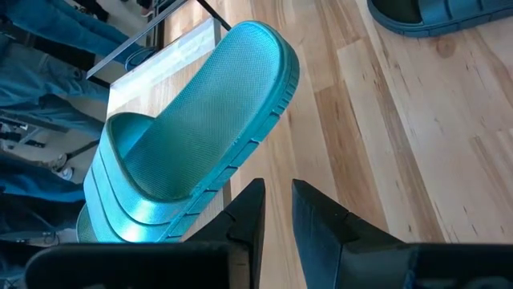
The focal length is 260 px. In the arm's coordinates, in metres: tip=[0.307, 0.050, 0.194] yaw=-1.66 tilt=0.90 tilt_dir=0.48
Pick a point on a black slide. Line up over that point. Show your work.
Black slide: at (418, 18)
Where the gripper would land: (380, 224)
Gap right in the image ≈ 0.079 m
Gap up in the image ≈ 0.210 m
Image right, in the arm's axes = (cos(yaw), sin(yaw)) = (cos(-1.66), sin(-1.66)) = (-0.089, -0.996)
Image up, in the arm's axes = (-sin(yaw), cos(yaw)) = (0.996, -0.089)
Move = gap right * image right + gap up * image up = 0.079 * (-0.089, -0.996) + 0.210 * (0.996, -0.089) = (0.202, -0.097) m
Target = tip + move = (0.307, 0.050) + (0.202, -0.097) = (0.509, -0.047) m
Length of the move = sqrt(0.202^2 + (-0.097)^2) = 0.224 m
Lined up already (within 0.02 m)? 0.224 >= 0.02, so no
